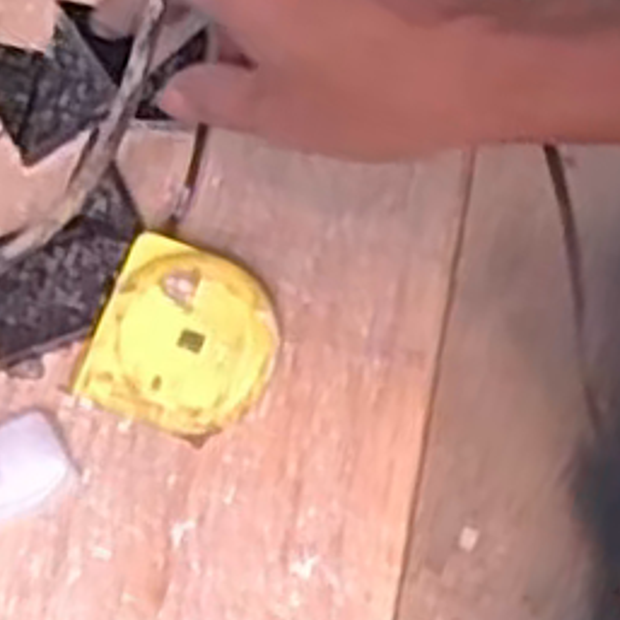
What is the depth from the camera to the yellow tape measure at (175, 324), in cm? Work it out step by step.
Edge pixels: (221, 253), (151, 426)
True size parallel to the image plane ≈ 7.0 cm
Apparent size = √((221 − 151)² + (426 − 253)²) = 187 px
Focal length ≈ 1560 px
Depth = focal length × true size ÷ apparent size = 1560 × 7.0 ÷ 187 = 58.4 cm
